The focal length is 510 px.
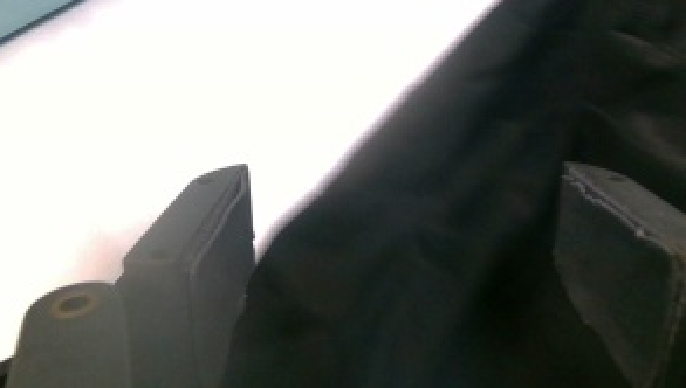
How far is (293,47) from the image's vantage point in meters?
0.19

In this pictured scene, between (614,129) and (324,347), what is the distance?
0.379 ft

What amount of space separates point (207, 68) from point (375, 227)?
9.5 centimetres

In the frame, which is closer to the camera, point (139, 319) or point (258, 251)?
point (139, 319)

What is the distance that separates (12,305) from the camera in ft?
0.49

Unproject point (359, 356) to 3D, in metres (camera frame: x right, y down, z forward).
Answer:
(0.004, 0.036, 0.115)

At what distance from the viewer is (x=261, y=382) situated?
0.12 meters

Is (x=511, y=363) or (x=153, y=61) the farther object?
(x=153, y=61)

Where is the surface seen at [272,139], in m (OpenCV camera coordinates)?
(-0.023, -0.018, 0.169)

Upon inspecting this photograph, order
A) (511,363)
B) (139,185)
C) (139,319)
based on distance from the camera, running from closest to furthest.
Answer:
(139,319) < (511,363) < (139,185)

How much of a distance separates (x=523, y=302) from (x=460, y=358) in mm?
23

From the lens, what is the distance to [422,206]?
145 mm

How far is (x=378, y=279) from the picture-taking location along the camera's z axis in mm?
129

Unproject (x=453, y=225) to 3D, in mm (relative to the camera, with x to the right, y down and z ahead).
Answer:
(31, 9, 141)

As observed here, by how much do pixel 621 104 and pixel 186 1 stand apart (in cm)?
17.1

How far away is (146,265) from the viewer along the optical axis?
0.07 meters

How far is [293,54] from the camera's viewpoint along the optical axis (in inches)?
7.38

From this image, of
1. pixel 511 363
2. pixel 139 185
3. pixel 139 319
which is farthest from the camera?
pixel 139 185

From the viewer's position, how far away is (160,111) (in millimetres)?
180

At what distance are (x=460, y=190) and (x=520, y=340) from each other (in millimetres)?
47

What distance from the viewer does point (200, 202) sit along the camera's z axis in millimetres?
83

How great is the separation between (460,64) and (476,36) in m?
0.01
